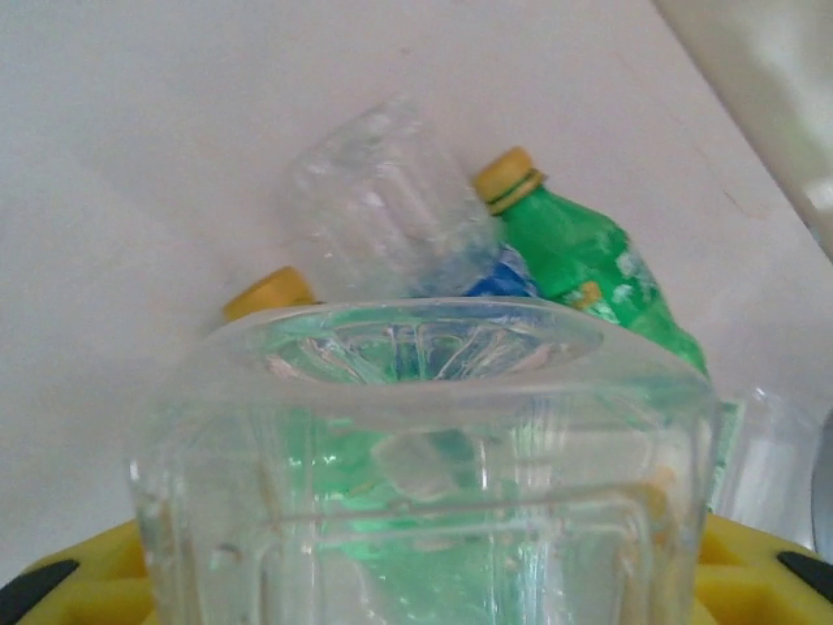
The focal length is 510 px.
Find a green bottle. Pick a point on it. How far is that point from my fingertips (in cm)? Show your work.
Where the fingertips would meet: pixel (425, 502), depth: about 9.4 cm
Green bottle: pixel (582, 259), depth: about 23.2 cm
Forward = object depth - fingertip depth = 23.2 - 9.4 = 13.8 cm
Right of the fingertips: about 7.3 cm
Down from the fingertips: about -5.8 cm
Straight-line distance = sqrt(forward^2 + right^2 + down^2) = sqrt(13.8^2 + 7.3^2 + (-5.8)^2) = 16.7 cm
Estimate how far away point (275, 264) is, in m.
0.212
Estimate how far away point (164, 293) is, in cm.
19.0
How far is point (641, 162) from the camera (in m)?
0.349
